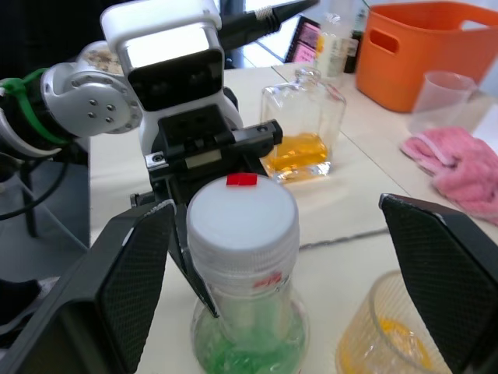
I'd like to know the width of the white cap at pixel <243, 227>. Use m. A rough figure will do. Around 0.04 m, I'd say.
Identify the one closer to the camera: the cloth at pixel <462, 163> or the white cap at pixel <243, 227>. The white cap is closer.
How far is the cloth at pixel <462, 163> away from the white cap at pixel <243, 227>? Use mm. Around 396 mm.
